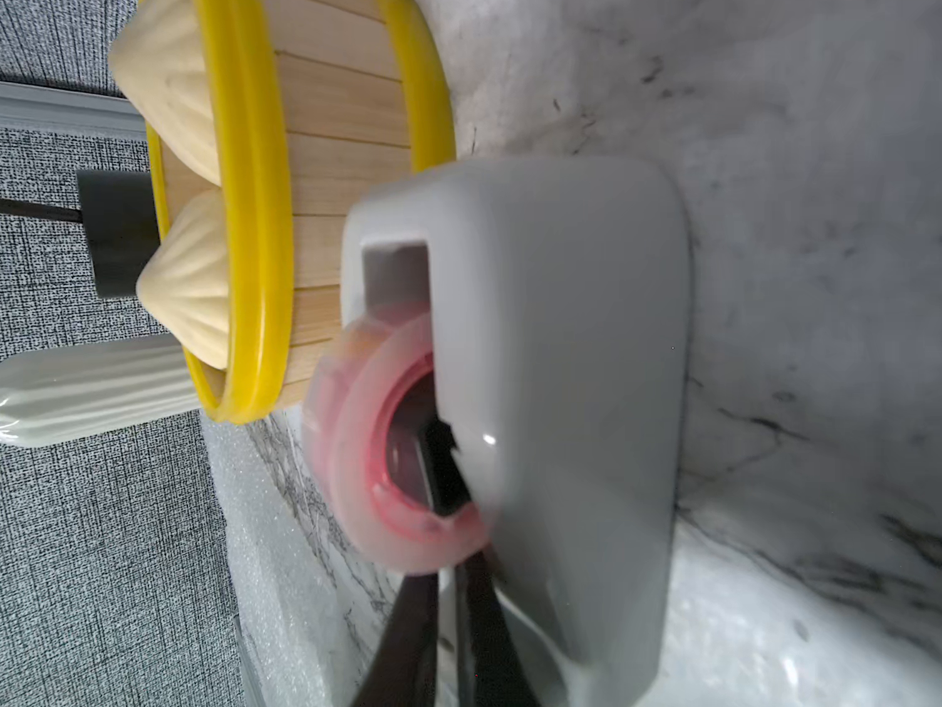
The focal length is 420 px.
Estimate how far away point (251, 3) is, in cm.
9.2
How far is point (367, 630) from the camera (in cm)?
23.4
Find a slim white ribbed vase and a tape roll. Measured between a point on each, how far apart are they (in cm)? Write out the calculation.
Slim white ribbed vase: pixel (58, 390), depth ≈ 26.6 cm
Tape roll: pixel (357, 417), depth ≈ 6.5 cm
Offset across the image ≈ 23.4 cm
Depth offset = 26.6 - 6.5 = 20.1 cm
Straight-line distance = √(offset across the image² + depth offset²) = √(23.4² + 20.1²) = 30.8 cm
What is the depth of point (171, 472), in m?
0.63
